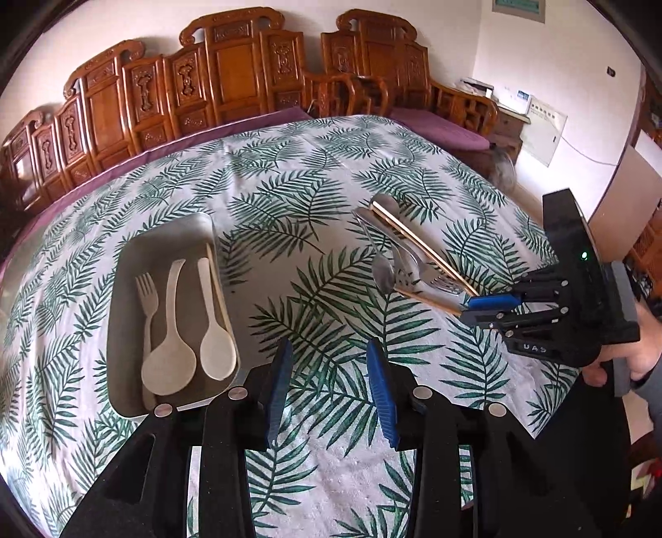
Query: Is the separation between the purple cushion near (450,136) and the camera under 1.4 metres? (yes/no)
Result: yes
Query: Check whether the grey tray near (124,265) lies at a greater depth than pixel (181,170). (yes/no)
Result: no
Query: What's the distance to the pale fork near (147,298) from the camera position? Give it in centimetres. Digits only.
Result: 23.3
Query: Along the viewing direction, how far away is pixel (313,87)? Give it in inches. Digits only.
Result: 36.4
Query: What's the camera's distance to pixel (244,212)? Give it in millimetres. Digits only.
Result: 341
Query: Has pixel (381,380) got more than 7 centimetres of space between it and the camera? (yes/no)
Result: yes
